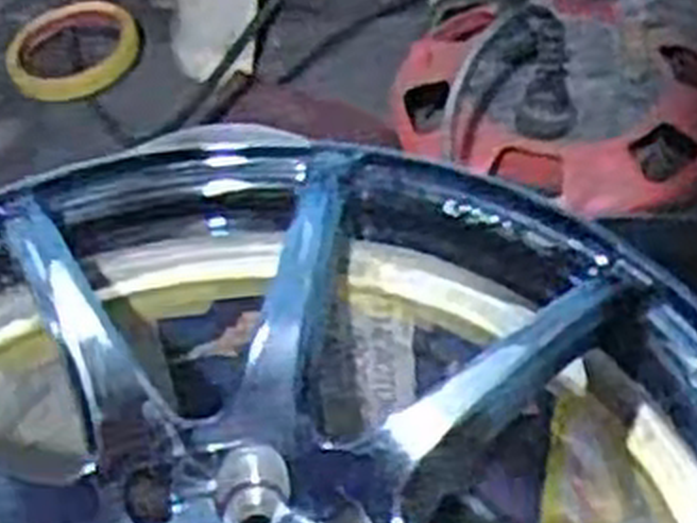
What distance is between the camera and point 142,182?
56.5 centimetres

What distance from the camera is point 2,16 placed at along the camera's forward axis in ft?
2.92

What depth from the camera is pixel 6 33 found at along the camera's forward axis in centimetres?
88.6

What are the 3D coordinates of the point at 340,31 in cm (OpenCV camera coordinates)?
(-0.5, -16.1, 88.8)

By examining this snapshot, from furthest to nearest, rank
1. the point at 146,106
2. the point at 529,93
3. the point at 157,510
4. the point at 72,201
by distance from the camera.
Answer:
1. the point at 146,106
2. the point at 529,93
3. the point at 72,201
4. the point at 157,510

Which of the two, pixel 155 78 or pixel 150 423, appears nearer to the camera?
pixel 150 423

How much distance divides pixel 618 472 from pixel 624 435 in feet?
0.07

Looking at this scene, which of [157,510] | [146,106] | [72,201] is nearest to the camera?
[157,510]

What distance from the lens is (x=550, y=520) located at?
1.963 feet

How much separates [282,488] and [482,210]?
14.9 centimetres

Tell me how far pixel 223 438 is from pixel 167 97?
1.453 ft

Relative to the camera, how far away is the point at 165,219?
0.57 meters

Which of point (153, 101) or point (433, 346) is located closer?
point (433, 346)

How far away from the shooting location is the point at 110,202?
56.1cm

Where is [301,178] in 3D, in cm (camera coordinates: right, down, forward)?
(-2.1, -3.7, 56.9)

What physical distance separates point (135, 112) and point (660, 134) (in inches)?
13.92

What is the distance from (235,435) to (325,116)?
349mm

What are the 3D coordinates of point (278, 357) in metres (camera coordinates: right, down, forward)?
(-0.028, 0.038, 0.499)

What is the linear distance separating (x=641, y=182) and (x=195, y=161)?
285 mm

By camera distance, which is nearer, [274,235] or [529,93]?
[274,235]

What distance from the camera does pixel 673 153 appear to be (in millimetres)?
754

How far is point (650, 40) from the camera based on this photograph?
0.78 meters

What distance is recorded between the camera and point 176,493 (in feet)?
1.58
